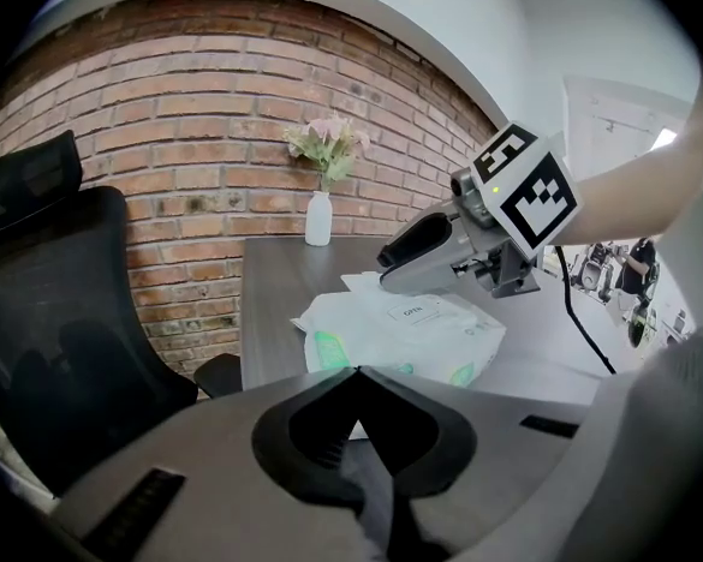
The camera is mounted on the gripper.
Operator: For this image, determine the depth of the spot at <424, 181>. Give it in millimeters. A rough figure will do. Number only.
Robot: 623
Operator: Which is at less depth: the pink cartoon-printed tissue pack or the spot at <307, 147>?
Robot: Pink cartoon-printed tissue pack not found
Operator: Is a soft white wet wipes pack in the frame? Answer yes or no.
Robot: Yes
